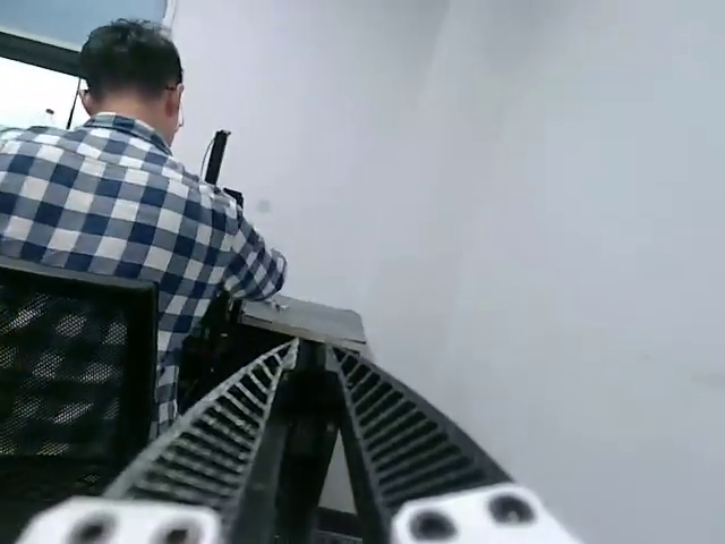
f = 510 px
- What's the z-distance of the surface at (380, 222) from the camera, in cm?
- 173.3 cm
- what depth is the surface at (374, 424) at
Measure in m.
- 0.096 m
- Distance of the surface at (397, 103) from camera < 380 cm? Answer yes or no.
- Yes
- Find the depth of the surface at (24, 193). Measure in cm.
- 66.5 cm
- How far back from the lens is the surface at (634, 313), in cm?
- 84.1 cm
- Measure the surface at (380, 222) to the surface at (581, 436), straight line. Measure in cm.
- 100.3 cm
